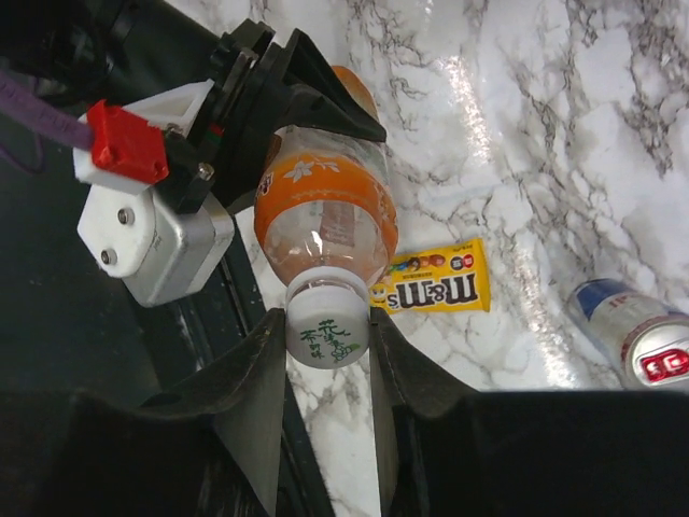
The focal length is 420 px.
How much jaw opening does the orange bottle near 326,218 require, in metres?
0.057 metres

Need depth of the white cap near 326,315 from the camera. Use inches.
5.3 inches

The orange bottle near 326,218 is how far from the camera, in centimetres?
16.5 centimetres

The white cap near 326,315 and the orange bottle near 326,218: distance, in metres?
0.045 metres

